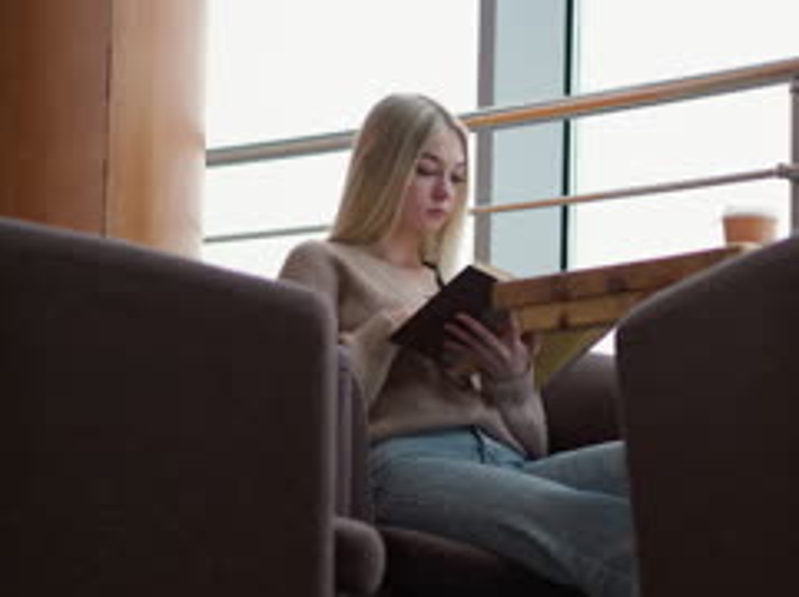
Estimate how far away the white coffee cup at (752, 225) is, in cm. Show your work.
Edges: (720, 227), (778, 227)
Real size ≈ 6.7 cm
Size in pixels = 778 - 720 = 58 px
Focal length ≈ 1780 px
Depth = focal length × real size / size in pixels = 1780 × 6.7 / 58 = 205.6 cm
